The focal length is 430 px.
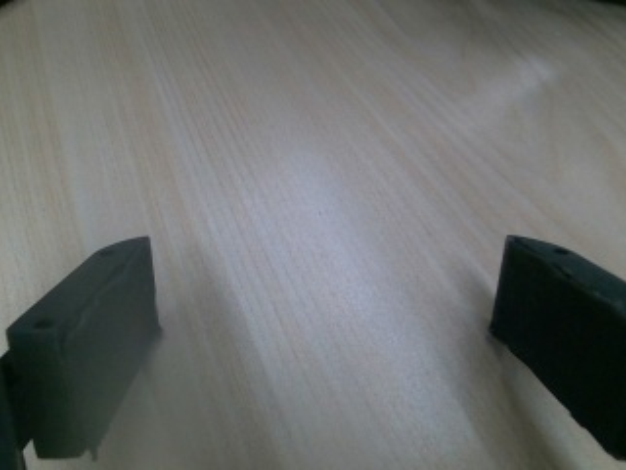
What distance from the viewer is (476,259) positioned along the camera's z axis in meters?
0.112

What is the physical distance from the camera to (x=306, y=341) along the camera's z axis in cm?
10.0

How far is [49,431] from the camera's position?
0.060 m

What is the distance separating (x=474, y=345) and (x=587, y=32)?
5.11 inches

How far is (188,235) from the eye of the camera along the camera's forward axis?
0.368ft

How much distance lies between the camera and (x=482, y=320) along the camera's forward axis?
104 millimetres

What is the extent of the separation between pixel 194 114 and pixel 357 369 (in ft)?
0.299

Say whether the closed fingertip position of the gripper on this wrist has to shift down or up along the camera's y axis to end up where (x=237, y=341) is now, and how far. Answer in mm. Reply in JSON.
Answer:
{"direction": "down", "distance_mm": 19}

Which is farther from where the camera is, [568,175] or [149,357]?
[568,175]

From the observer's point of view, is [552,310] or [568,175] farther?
[568,175]

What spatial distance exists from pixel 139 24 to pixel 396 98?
0.099m

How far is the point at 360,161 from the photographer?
4.97 inches

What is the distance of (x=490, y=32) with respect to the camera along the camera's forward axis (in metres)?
0.157

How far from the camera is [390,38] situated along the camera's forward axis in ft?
0.506

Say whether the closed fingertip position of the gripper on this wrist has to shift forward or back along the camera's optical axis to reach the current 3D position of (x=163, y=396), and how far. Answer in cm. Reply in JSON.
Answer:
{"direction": "back", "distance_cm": 2.0}

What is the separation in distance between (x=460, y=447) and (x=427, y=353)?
2.0 centimetres

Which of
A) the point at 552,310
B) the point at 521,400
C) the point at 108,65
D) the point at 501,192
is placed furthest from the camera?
the point at 108,65

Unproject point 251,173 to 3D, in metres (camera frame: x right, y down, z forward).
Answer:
(-0.018, -0.018, 0.123)

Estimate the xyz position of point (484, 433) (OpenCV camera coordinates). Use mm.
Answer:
(36, 42, 92)

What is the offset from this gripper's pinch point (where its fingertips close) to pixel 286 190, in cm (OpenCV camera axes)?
(-0.9, -1.9, 0.8)

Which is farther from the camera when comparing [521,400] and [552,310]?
[521,400]

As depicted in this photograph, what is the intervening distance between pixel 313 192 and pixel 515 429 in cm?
7.4

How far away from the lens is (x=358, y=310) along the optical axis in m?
0.104

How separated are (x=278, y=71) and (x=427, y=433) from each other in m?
0.117

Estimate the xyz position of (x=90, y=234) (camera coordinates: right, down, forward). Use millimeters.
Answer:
(-60, 0, 111)

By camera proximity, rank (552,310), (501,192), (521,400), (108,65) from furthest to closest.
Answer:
1. (108,65)
2. (501,192)
3. (521,400)
4. (552,310)

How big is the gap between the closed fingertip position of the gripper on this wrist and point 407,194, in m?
0.031
